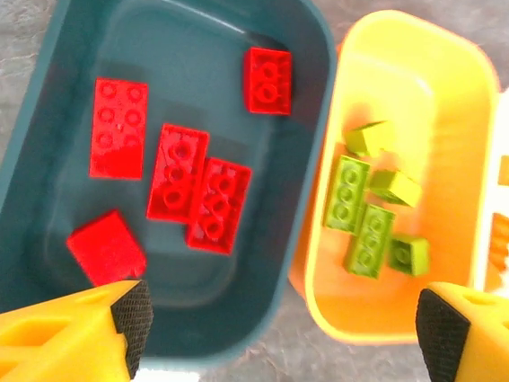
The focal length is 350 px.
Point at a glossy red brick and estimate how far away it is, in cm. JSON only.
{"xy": [179, 170], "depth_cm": 24.0}
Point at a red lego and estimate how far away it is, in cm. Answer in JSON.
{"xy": [120, 101], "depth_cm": 22.6}
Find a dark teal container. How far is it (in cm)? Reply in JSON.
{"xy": [169, 20], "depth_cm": 25.5}
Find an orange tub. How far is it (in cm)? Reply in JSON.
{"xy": [408, 72], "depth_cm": 33.7}
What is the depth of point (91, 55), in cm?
23.5
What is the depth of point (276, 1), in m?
0.238
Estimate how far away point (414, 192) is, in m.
0.308
